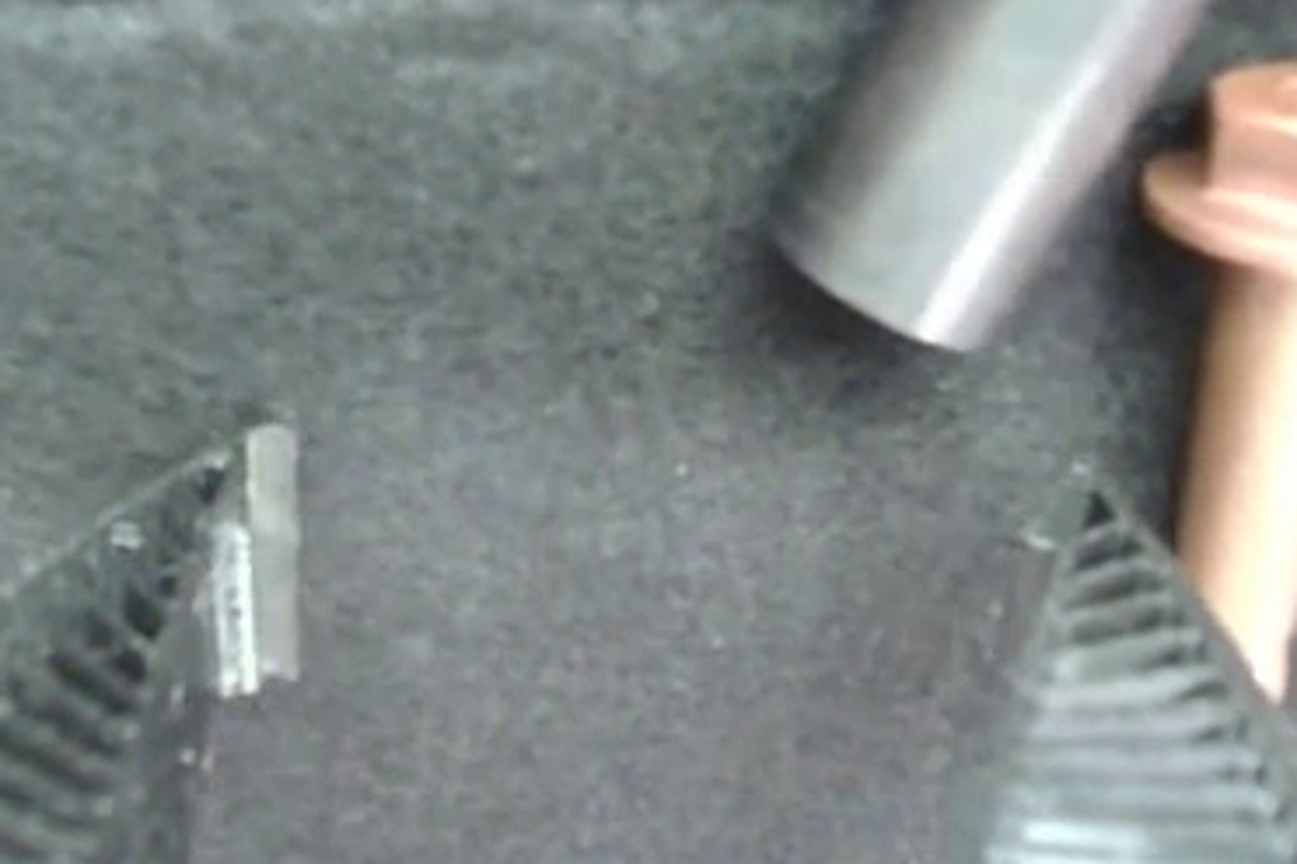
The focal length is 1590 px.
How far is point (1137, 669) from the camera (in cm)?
10.0
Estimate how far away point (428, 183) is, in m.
0.13
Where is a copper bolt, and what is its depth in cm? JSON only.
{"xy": [1288, 327], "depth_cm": 12.6}
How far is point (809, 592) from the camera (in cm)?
14.2
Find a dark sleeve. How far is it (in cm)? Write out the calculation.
Pixel: (1012, 82)
Edges: (884, 13), (1123, 139)
Size in the image = √((1123 − 884)² + (139 − 13)²) = 270 px
Physical size ≈ 1.9 cm
Depth = focal length × physical size ÷ size in the image = 1590 × 1.9 ÷ 270 = 11.2 cm
